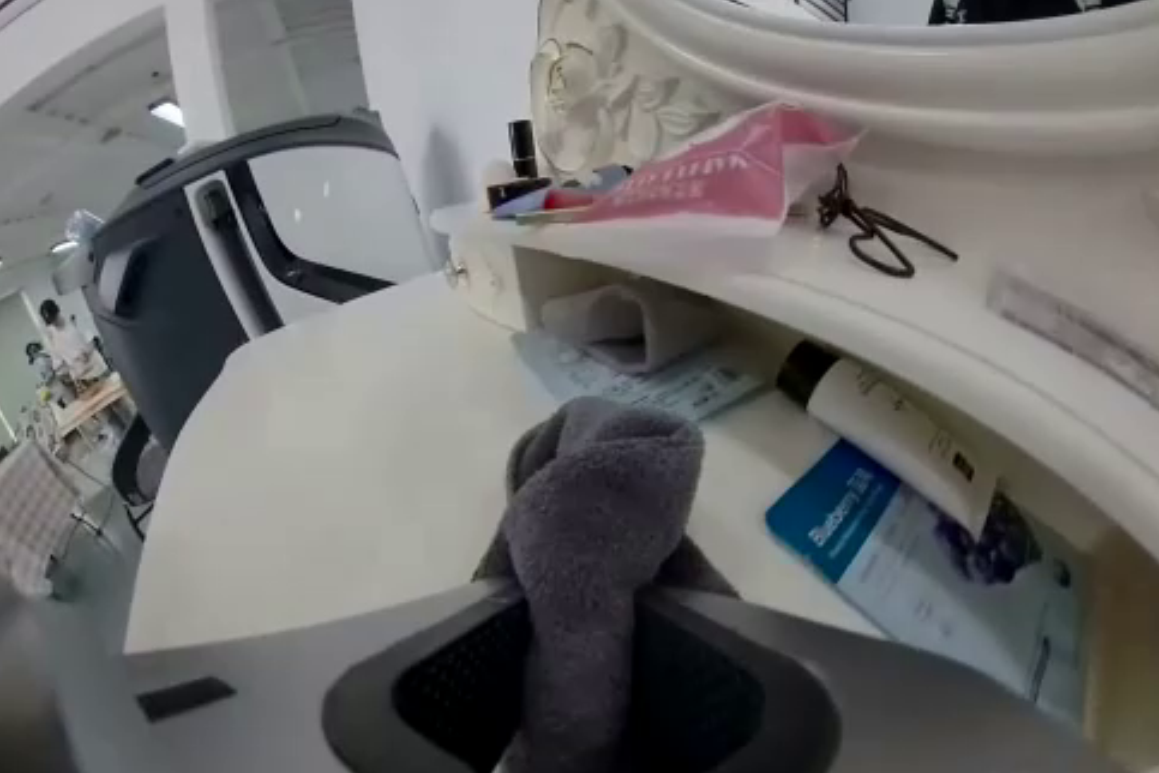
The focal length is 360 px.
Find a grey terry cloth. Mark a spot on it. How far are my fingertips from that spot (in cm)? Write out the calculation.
Where the fingertips would meet: pixel (561, 579), depth ≈ 10.7 cm
Grey terry cloth: pixel (646, 322), depth ≈ 17.5 cm
Ahead = object depth − fingertip depth = 17.5 − 10.7 = 6.8 cm
Right of the fingertips ≈ 3.8 cm
Down from the fingertips ≈ -9.6 cm
Distance = √(ahead² + right² + down²) = √(6.8² + 3.8² + (-9.6)²) = 12.4 cm
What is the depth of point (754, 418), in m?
0.18
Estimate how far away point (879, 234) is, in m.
0.10
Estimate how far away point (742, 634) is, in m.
0.07
